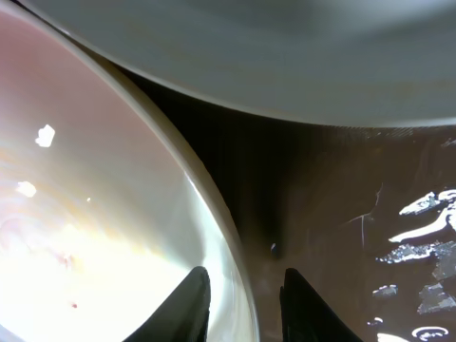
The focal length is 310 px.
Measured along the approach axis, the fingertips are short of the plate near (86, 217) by 2.3 cm.
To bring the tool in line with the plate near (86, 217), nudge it left.
